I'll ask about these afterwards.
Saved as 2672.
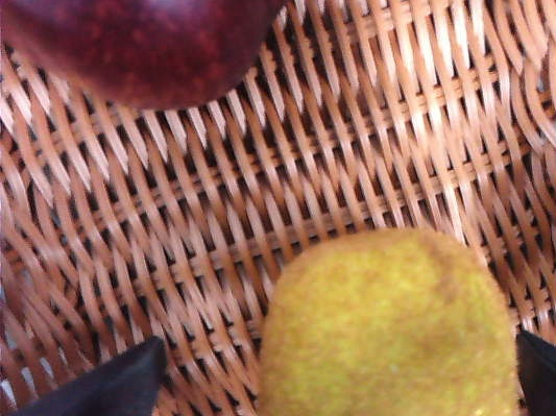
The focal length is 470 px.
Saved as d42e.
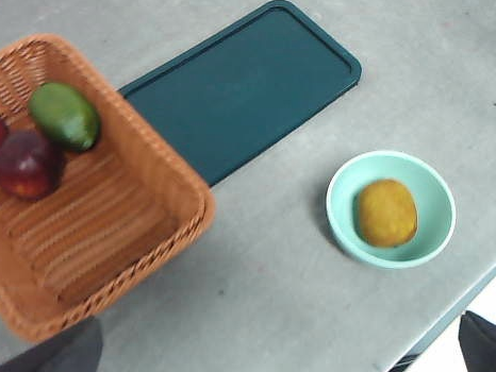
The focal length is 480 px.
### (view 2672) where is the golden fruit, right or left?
right

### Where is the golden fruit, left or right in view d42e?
right

